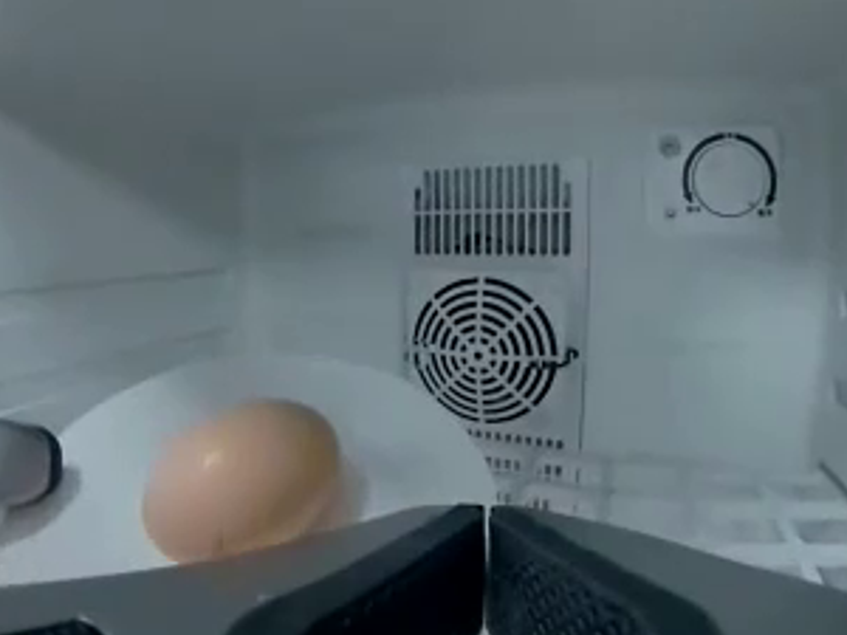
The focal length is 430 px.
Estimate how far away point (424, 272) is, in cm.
24.0
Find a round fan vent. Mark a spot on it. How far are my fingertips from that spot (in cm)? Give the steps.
Where the fingertips would meet: at (458, 502), depth ≈ 10.7 cm
Round fan vent: at (487, 345), depth ≈ 22.5 cm
Ahead = object depth − fingertip depth = 22.5 − 10.7 = 11.8 cm
Right of the fingertips ≈ 0.8 cm
Down from the fingertips ≈ -2.9 cm
Distance = √(ahead² + right² + down²) = √(11.8² + 0.8² + (-2.9)²) = 12.2 cm
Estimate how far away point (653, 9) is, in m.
0.118
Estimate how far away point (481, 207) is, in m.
0.229
